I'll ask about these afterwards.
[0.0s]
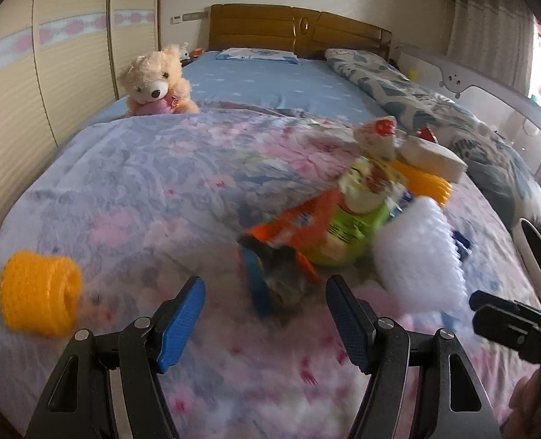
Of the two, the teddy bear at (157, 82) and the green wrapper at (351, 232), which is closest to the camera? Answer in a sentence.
The green wrapper is nearer the lens.

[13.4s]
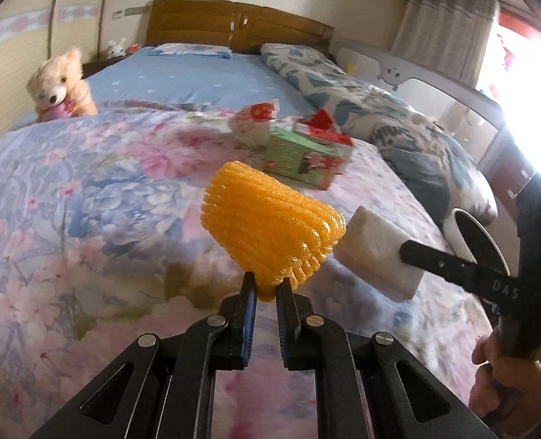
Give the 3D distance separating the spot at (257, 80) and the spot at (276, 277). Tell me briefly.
Roughly 113.8 centimetres.

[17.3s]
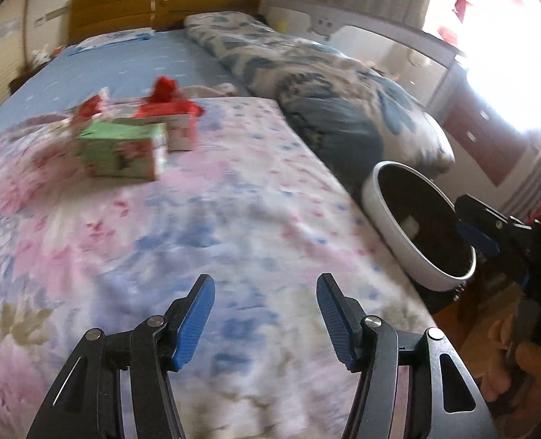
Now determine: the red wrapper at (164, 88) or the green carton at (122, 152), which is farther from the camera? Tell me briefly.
The red wrapper, I'd say.

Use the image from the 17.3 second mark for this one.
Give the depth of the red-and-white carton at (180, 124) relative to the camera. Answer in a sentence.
It's 20.3 centimetres away.

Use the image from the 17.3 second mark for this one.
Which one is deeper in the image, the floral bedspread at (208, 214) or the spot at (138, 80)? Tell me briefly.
Looks like the spot at (138, 80).

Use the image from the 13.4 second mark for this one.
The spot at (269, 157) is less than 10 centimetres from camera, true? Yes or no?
no

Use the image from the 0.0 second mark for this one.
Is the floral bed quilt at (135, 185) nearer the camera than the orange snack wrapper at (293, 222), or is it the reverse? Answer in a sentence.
The orange snack wrapper is closest.

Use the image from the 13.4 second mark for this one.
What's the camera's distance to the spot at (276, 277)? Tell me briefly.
Depth: 10.2 centimetres.

